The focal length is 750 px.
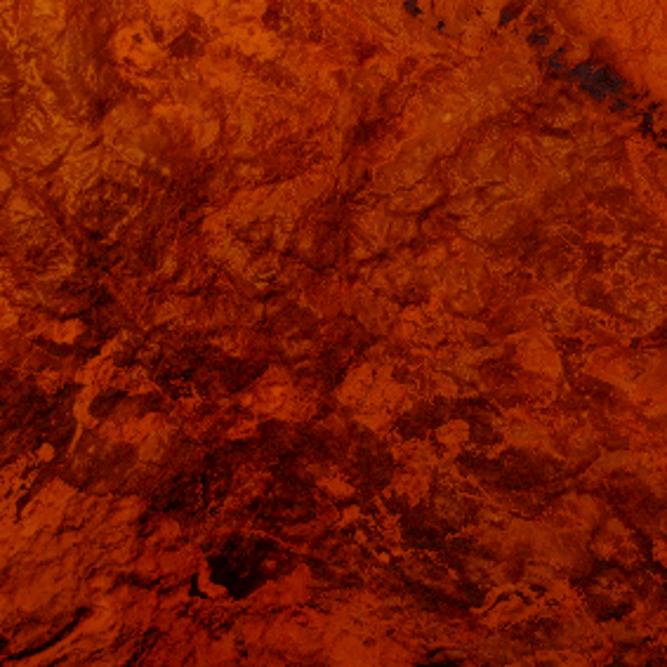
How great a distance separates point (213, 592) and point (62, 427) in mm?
358

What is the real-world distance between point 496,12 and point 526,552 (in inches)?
35.4

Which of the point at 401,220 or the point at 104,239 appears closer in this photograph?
the point at 104,239

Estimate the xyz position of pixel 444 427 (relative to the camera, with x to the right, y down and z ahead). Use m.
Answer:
(0.18, 0.14, 1.23)

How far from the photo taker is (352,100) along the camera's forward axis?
124cm

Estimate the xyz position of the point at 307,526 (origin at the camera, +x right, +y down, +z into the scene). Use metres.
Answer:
(-0.03, 0.29, 1.28)

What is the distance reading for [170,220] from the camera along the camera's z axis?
3.83 feet

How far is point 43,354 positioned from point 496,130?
2.56ft

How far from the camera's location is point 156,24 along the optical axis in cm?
112

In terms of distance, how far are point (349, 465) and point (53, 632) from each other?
46 cm

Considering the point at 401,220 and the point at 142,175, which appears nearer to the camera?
the point at 142,175

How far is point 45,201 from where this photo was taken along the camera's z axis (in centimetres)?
108

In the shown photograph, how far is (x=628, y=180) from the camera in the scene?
4.00 ft

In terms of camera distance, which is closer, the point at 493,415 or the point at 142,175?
the point at 142,175

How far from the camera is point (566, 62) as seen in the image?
126 centimetres

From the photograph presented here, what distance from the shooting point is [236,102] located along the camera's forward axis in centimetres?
118

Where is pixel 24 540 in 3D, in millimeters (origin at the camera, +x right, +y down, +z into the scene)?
(-409, 261, 1134)

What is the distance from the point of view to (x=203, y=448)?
4.08 feet

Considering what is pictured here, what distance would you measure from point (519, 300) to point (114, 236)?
63 cm

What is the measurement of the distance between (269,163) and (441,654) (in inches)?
31.8

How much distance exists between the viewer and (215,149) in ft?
3.88
